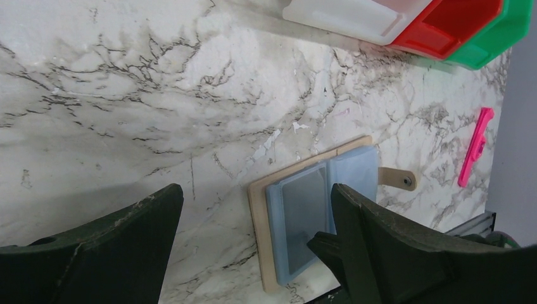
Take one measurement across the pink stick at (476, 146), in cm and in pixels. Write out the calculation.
Real size ≈ 15.8 cm
Opposite edges: (463, 187), (489, 107)
Size in pixels = sqrt((489 - 463)^2 + (187 - 107)^2) = 84 px
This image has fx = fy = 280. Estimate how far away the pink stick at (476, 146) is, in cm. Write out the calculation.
Distance = focal length * real size / size in pixels = 280 * 15.8 / 84 = 52.7 cm
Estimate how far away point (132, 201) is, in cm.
16.0
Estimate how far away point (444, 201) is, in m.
0.467
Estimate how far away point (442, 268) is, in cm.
5.6
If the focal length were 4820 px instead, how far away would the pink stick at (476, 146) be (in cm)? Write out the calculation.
Distance = focal length * real size / size in pixels = 4820 * 15.8 / 84 = 906.6 cm
